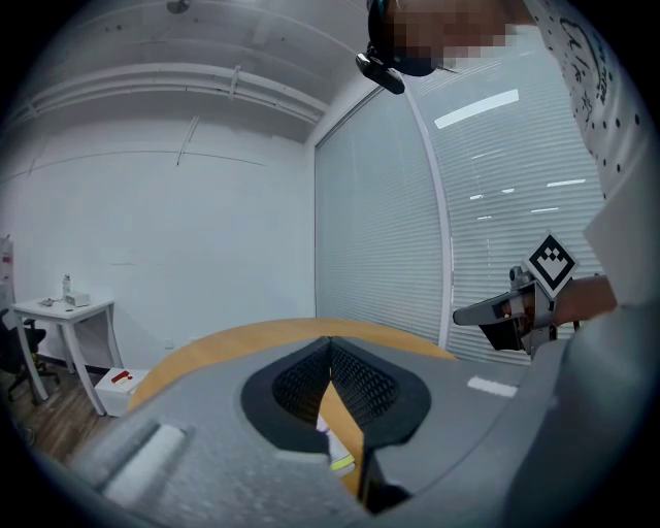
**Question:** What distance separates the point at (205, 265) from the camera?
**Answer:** 1.20 metres.

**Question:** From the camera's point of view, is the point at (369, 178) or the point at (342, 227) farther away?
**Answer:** The point at (342, 227).

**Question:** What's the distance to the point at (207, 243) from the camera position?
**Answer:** 1.22 metres.

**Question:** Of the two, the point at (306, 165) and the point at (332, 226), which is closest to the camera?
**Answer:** The point at (332, 226).

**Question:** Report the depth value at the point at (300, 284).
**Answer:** 1.65 metres.

